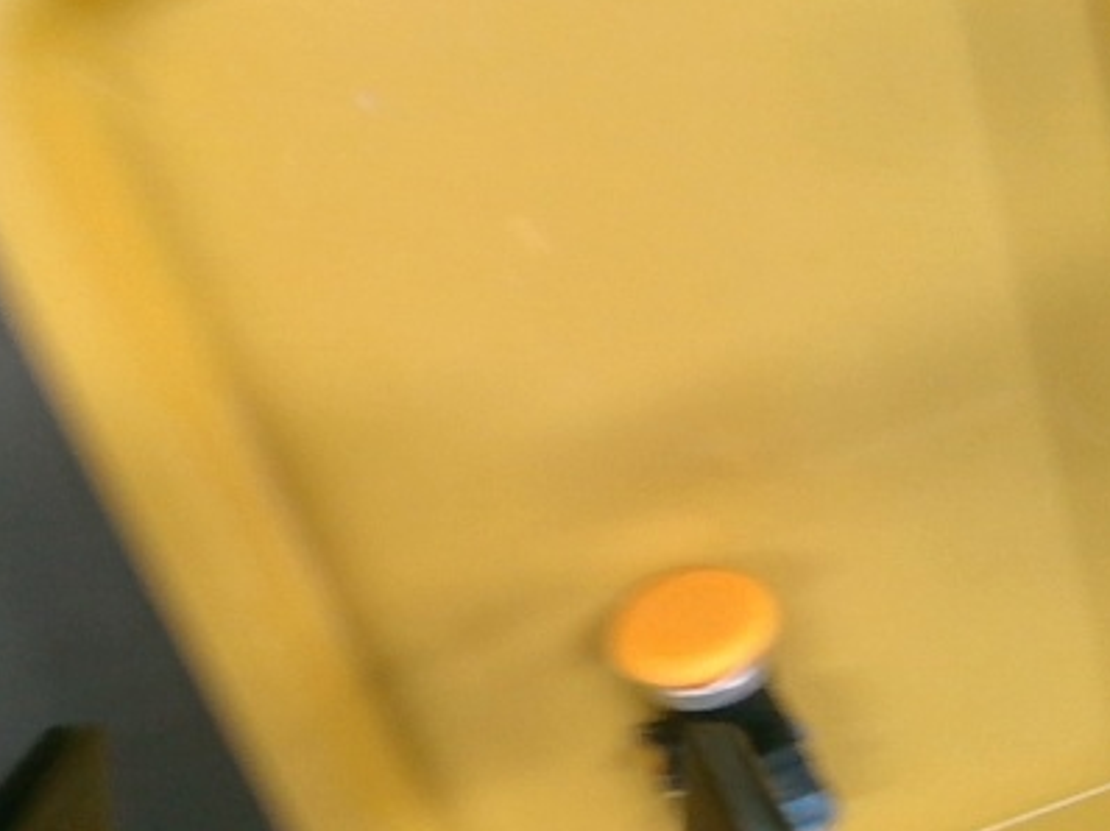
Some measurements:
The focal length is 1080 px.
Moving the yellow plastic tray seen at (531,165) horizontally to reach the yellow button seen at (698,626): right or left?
right
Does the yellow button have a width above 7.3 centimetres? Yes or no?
no
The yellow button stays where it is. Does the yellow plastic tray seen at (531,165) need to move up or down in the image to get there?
down
